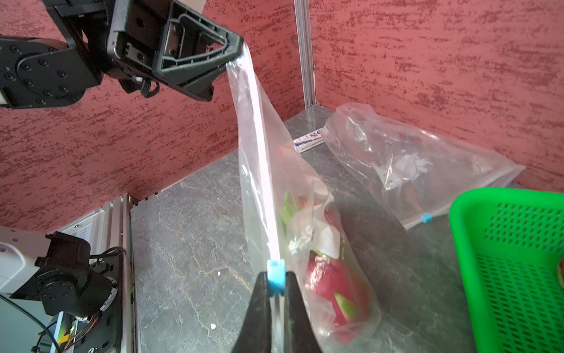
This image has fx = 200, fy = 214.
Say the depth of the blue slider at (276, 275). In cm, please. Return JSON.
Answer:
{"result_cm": 8.7}
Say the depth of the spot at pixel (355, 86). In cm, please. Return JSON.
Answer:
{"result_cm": 62.2}
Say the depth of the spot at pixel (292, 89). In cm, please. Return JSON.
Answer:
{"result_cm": 77.4}
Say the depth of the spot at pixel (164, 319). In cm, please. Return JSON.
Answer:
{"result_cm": 34.6}
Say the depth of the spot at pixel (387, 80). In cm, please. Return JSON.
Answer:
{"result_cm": 52.6}
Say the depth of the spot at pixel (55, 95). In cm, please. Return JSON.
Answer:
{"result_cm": 20.5}
